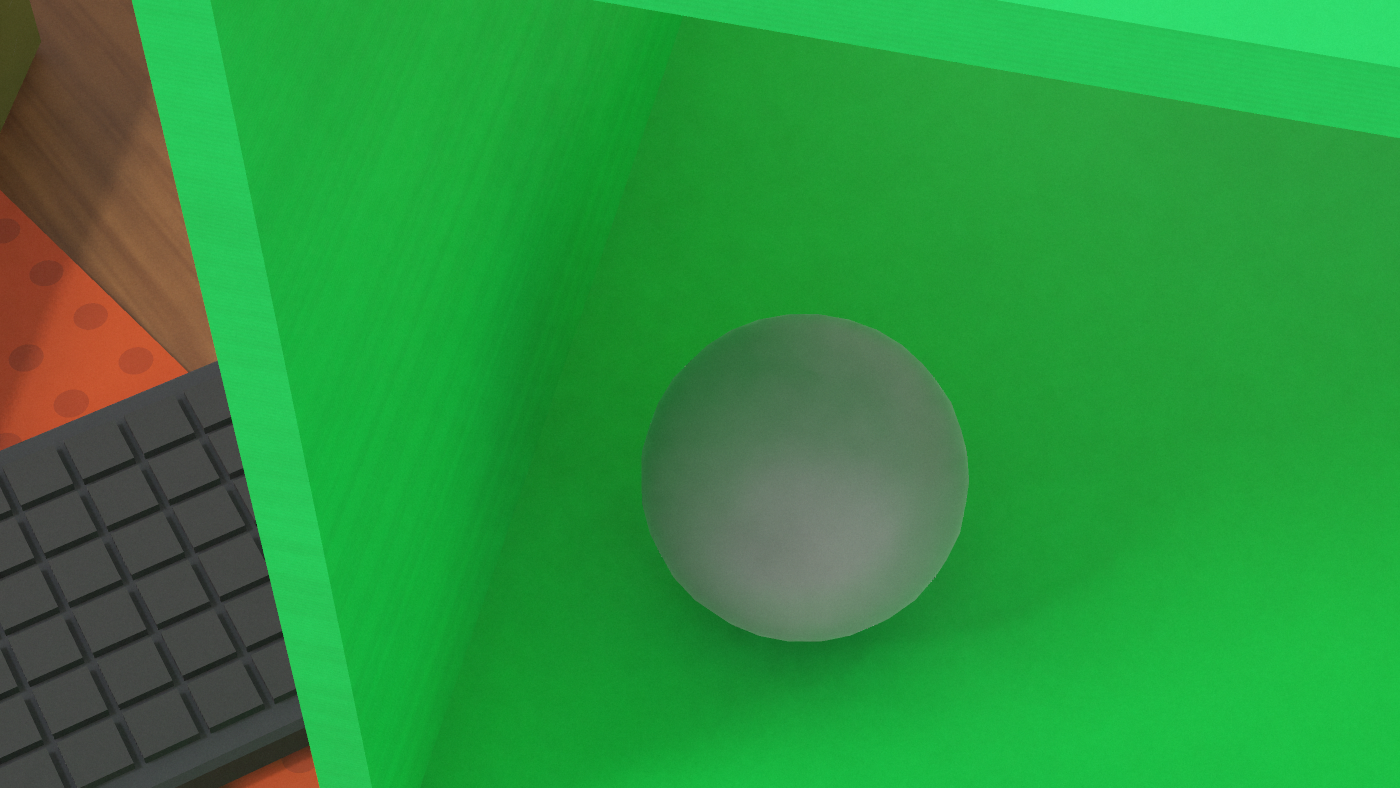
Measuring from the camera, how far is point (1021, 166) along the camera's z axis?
401mm

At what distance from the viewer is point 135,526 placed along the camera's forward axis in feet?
2.448

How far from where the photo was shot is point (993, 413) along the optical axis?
0.372 metres

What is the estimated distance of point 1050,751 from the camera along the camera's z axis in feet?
1.112

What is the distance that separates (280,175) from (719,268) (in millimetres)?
162

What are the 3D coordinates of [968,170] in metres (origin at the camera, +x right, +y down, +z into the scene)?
(0.041, -0.035, 0.400)

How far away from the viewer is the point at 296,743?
2.349 ft

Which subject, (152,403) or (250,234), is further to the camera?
(152,403)

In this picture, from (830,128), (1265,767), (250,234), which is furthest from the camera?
(830,128)

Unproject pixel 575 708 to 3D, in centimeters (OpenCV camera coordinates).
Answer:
(-1.6, 4.2, 34.3)

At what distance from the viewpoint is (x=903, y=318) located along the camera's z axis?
0.382 m

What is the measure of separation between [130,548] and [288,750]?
0.077 metres

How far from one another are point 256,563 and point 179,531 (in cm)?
2.7

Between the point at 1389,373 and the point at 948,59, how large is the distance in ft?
0.664

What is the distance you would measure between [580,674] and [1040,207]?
10.7cm

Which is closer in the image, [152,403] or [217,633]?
[217,633]

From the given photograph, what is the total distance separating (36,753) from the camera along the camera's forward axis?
701 mm

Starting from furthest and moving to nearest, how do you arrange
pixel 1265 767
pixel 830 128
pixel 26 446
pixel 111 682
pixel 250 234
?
pixel 26 446 > pixel 111 682 > pixel 830 128 > pixel 1265 767 > pixel 250 234

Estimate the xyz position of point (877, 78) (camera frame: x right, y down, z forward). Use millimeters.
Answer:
(28, -50, 412)

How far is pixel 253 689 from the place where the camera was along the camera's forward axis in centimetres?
71.3

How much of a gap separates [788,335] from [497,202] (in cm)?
4.1

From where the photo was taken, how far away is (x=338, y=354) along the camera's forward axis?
26.1 cm

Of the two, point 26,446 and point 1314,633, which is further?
point 26,446
